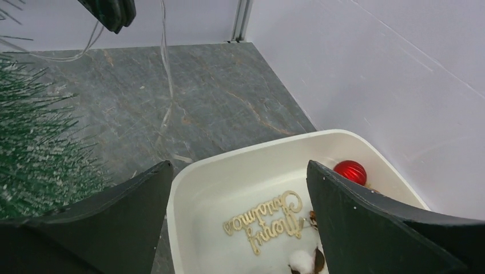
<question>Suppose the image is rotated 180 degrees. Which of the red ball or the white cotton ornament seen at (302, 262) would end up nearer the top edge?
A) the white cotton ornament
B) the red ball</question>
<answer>A</answer>
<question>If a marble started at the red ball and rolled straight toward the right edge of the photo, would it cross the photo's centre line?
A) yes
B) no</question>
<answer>B</answer>
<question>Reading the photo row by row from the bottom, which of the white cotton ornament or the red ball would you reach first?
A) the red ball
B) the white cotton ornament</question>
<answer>B</answer>
